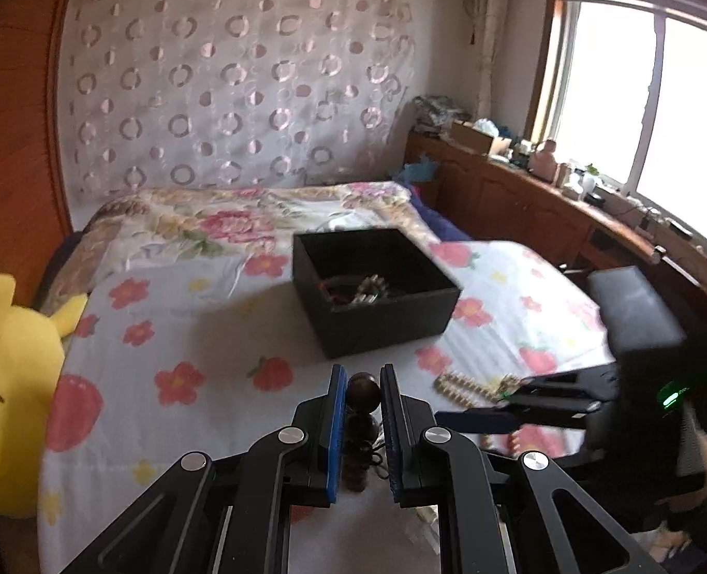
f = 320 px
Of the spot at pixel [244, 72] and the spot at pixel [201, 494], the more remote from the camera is the spot at pixel [244, 72].
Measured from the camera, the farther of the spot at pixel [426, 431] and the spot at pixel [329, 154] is the spot at pixel [329, 154].
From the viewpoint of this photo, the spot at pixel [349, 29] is 5.1 feet away.
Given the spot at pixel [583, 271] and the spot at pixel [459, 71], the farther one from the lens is the spot at pixel [459, 71].
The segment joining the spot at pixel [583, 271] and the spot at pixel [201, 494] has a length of 4.7 feet.
